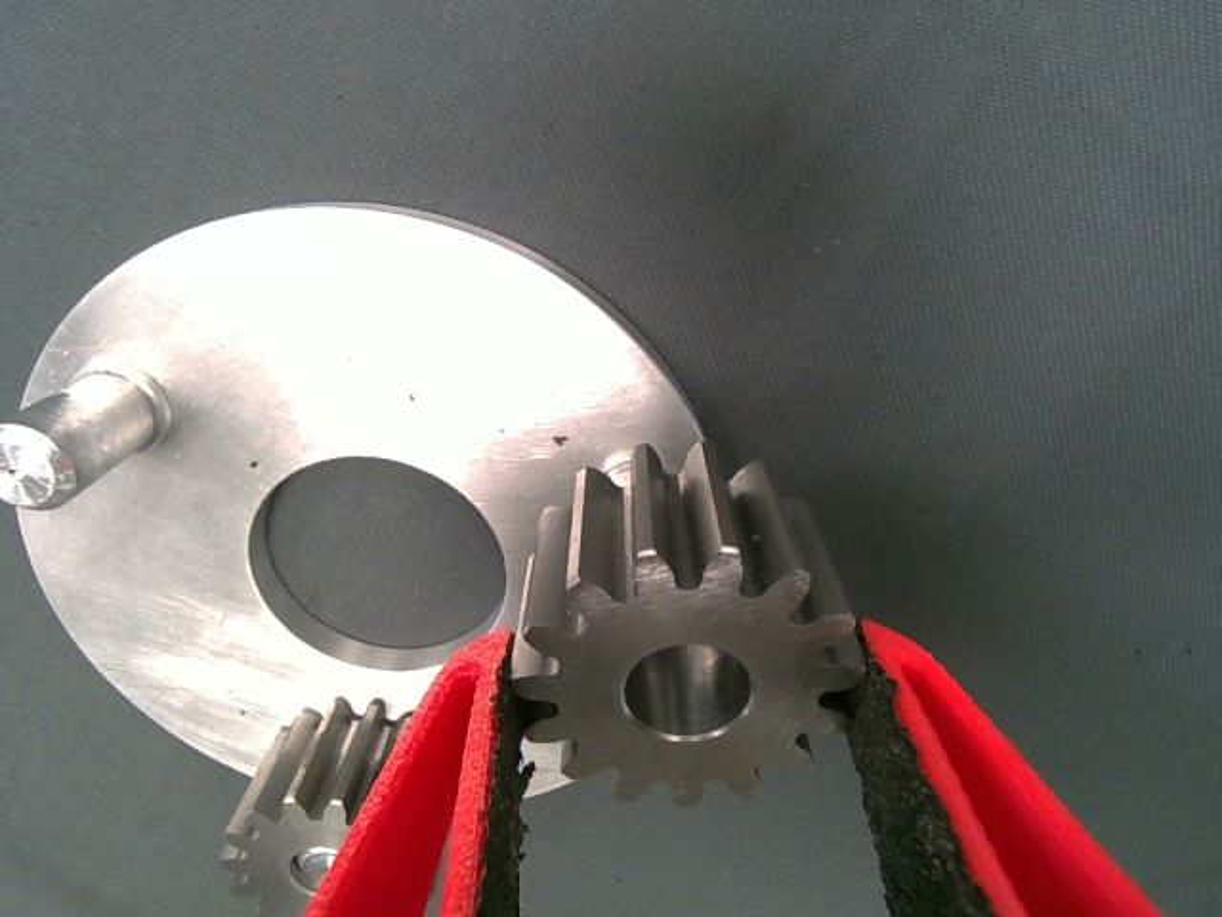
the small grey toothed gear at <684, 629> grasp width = 4 cm
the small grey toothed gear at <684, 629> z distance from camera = 8 cm
